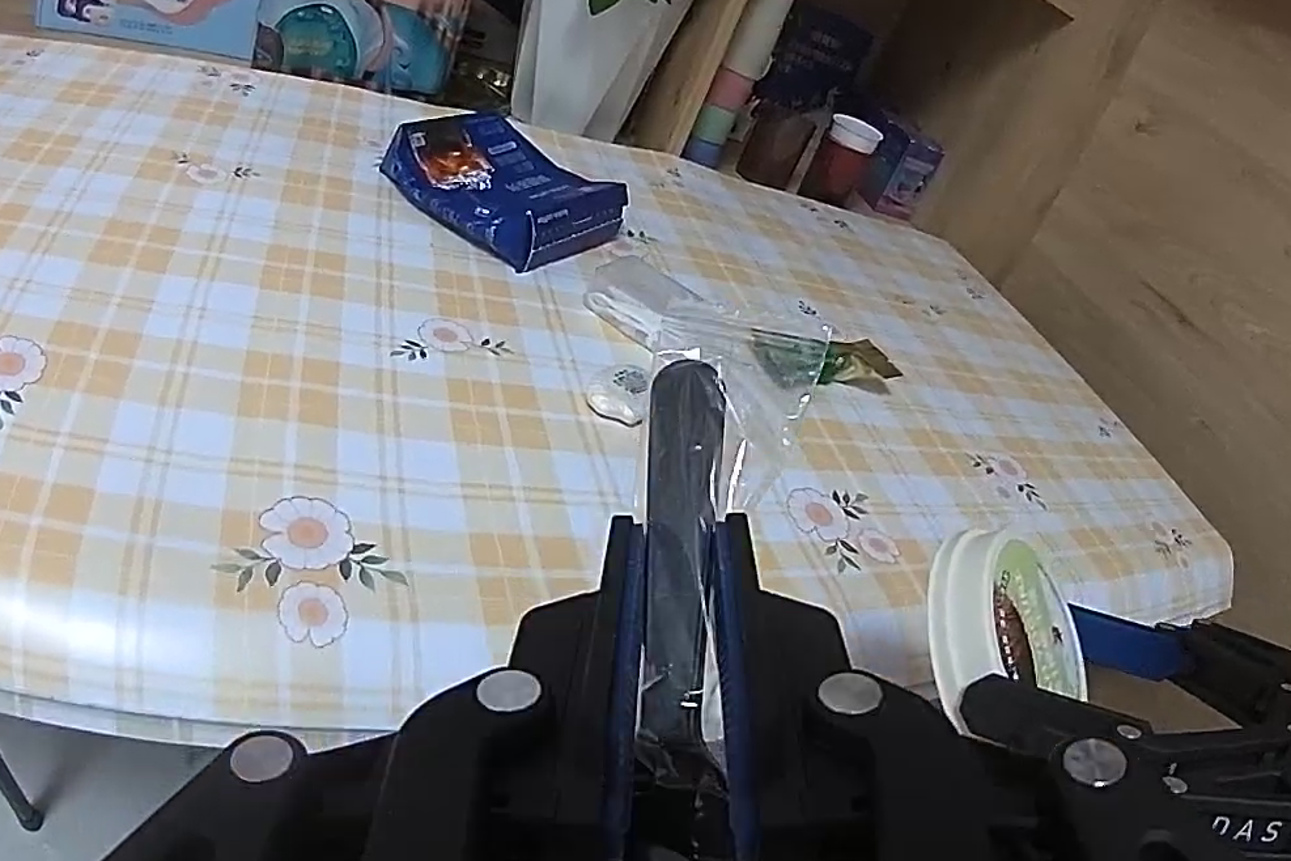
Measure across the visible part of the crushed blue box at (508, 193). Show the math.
Actual size: about 17.0 cm
Edge pixels: (396, 130), (598, 244)
Size in pixels = sqrt((598 - 396)^2 + (244 - 130)^2) = 232 px
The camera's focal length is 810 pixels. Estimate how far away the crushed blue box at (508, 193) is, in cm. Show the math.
Distance = focal length * actual size / size in pixels = 810 * 17.0 / 232 = 59.4 cm
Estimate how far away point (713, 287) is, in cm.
61.7
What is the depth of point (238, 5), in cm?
68.1
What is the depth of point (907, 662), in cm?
36.7
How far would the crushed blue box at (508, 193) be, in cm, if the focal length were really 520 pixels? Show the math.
Distance = focal length * actual size / size in pixels = 520 * 17.0 / 232 = 38.1 cm
